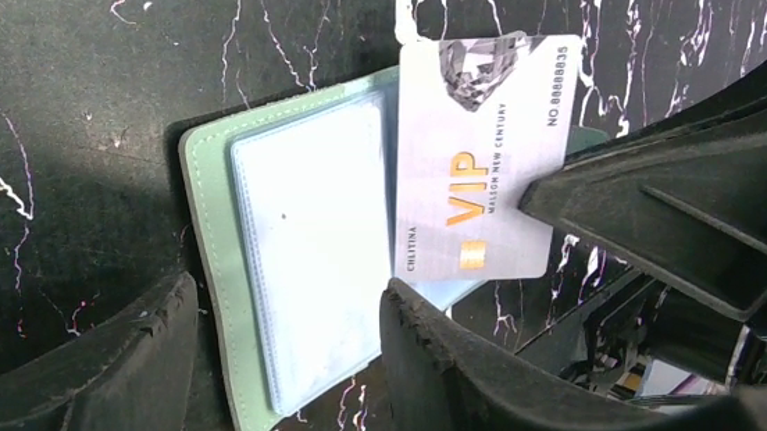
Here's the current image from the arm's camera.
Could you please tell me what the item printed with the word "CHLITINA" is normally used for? It is normally used to show that someone has a membership.
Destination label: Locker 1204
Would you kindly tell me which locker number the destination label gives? The destination label gives locker 1204.
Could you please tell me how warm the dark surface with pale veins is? Sorry, I can't tell from the photo.
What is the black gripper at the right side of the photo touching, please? A pale VIP card.
Euclidean distance, fingertips → the white VIP credit card seen at (484, 160)? around 8.3 centimetres
